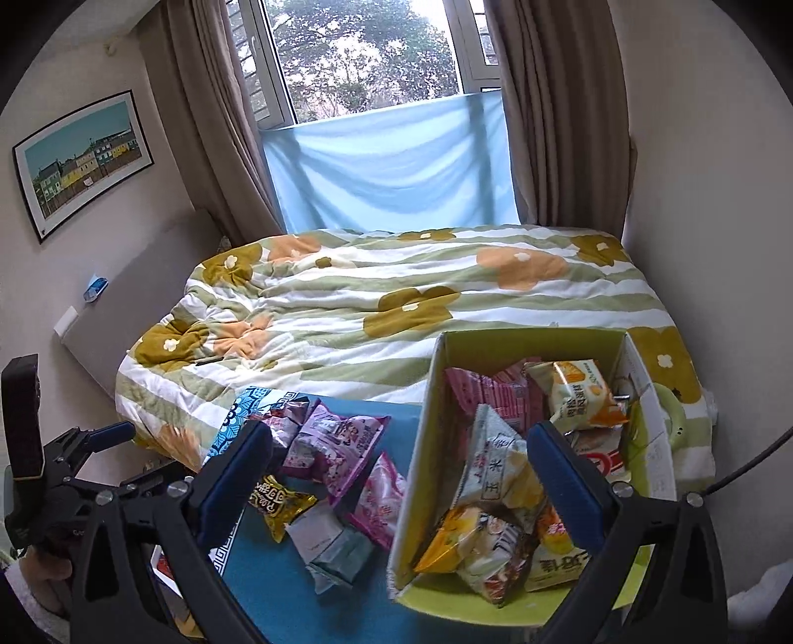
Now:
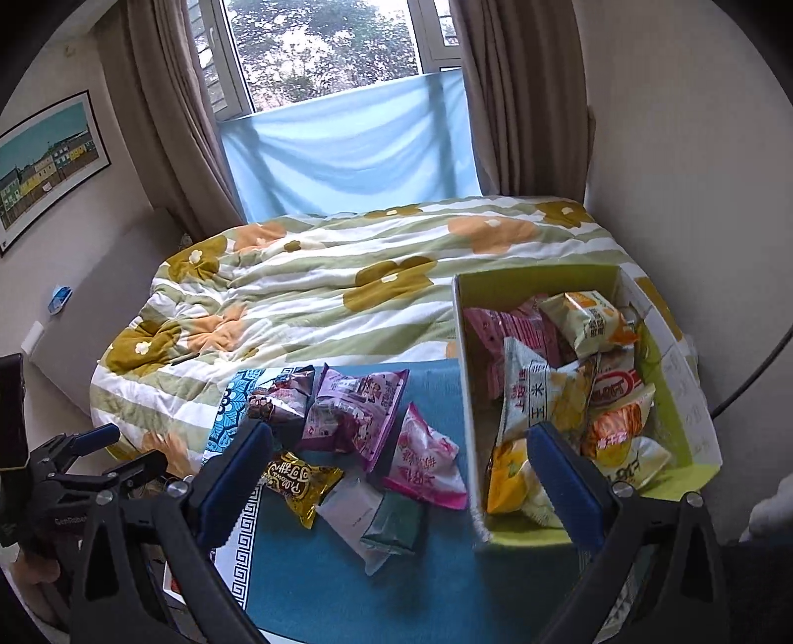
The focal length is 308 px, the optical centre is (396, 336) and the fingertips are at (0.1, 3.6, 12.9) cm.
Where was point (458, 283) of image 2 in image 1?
[444, 341]
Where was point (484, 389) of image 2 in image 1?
[458, 447]
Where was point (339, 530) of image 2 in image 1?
[300, 550]
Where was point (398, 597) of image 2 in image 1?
[339, 619]
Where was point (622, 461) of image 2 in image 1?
[568, 551]
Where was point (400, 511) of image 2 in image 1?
[352, 547]
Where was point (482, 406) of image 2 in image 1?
[453, 464]
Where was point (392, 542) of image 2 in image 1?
[335, 573]
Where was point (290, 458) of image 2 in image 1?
[270, 480]
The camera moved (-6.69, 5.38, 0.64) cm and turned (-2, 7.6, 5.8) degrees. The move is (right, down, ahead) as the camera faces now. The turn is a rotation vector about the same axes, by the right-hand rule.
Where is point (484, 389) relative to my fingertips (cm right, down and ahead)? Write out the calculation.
In image 1: (458, 447)
Lens distortion: small
Without the rotation = (458, 447) rotated by (2, -7.6, -5.8) degrees = (426, 428)
Parallax in x = 426 - 484 = -58 px
Pixels from centre = 426 - 396 = 30 px
Depth = (focal length × move right - pixels from centre × move ahead) / parallax = (308 × (-6.69) - 30 × 0.64) / (-58) = (-2060.52 - 19.2) / (-58) = -2079.72 / (-58) = 35.9 cm
Right of the camera ≈ 10.8 cm
Down from the camera ≈ 6.4 cm
From the fingertips = (right, down, depth) - fingertips = (10.8, 6.4, 35.9) - (0.1, 3.6, 12.9) = (10.7, 2.8, 23.0) cm
Is that point where the fingertips would close? no
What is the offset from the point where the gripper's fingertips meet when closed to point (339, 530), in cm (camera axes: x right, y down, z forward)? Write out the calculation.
In image 1: (300, 550)
Lens distortion: too large to triangulate
Depth by eye ≈ 28.2 cm
Right of the camera ≈ -6.2 cm
Down from the camera ≈ 21.1 cm
From the fingertips = (right, down, depth) - fingertips = (-6.2, 21.1, 28.2) - (0.1, 3.6, 12.9) = (-6.3, 17.5, 15.3) cm
Is that point where the fingertips would close? no
